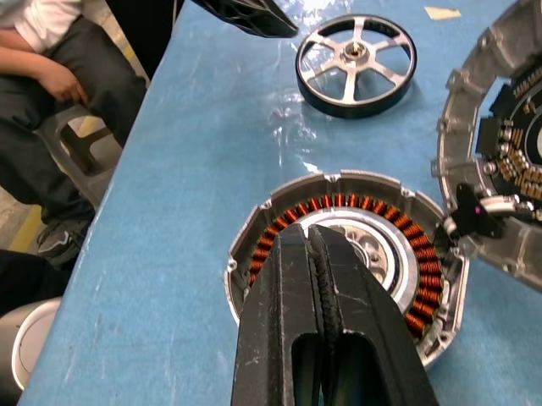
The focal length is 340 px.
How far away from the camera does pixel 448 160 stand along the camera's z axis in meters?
0.130

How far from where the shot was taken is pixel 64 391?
0.164 metres

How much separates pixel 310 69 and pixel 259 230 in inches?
5.76

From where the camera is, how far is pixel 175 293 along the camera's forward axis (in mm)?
183

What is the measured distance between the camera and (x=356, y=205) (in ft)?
0.507

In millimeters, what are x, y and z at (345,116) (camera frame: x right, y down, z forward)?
(54, -61, 231)

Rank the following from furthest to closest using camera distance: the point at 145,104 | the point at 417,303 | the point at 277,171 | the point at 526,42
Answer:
the point at 145,104 → the point at 277,171 → the point at 417,303 → the point at 526,42

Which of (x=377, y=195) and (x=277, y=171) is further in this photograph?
(x=277, y=171)

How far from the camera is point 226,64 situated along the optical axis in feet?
1.056

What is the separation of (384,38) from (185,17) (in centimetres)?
27.3

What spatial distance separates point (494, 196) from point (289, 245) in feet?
0.264

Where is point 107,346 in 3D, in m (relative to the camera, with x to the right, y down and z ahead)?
(-0.084, 0.074, 0.173)

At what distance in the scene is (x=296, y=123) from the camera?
243mm

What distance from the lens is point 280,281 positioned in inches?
2.69

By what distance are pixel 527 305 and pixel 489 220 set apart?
59mm

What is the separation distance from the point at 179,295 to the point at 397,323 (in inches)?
5.61

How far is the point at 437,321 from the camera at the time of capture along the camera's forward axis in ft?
0.379

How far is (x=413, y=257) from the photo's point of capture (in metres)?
0.131

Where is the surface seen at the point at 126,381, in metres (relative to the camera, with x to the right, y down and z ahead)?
(-0.069, 0.086, 0.161)

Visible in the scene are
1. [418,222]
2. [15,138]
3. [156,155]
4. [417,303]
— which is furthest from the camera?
[15,138]

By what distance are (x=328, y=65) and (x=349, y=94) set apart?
0.032 meters

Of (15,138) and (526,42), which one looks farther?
(15,138)

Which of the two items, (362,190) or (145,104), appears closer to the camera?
(362,190)
